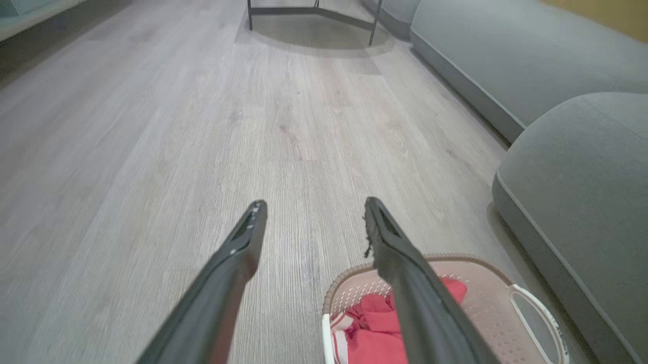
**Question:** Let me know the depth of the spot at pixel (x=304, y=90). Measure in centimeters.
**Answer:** 101.8

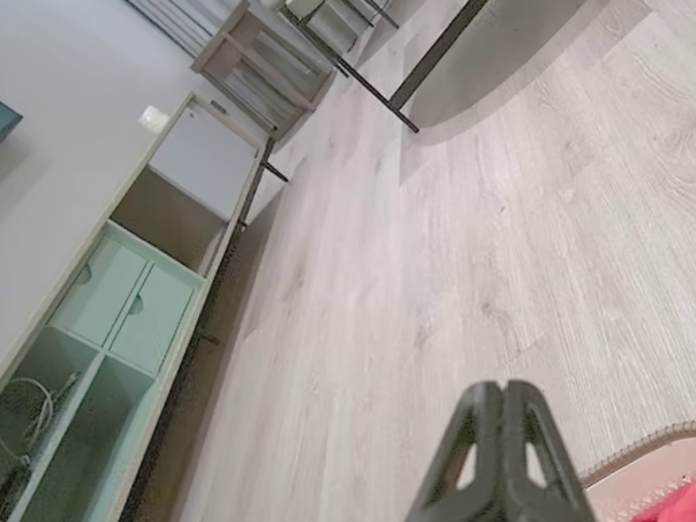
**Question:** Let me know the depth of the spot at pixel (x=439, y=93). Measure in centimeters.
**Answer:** 202.6

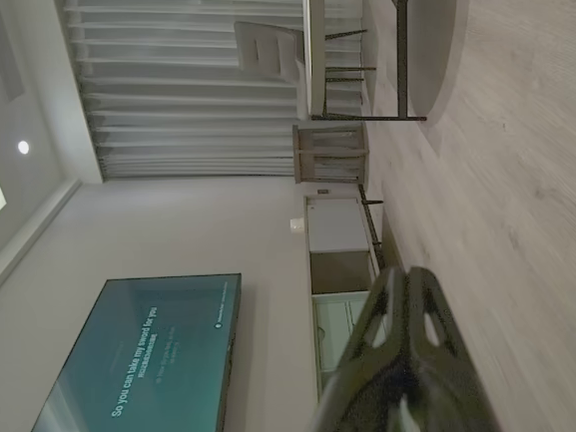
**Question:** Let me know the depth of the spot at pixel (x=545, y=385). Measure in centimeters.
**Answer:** 98.3

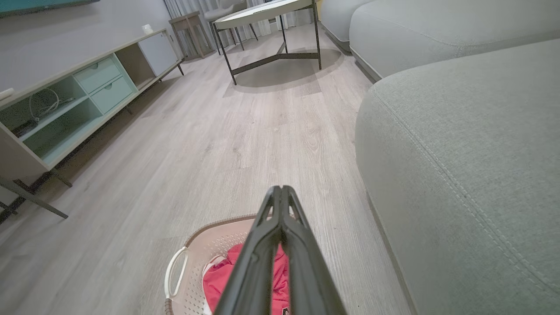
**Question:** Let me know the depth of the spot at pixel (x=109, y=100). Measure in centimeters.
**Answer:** 155.8

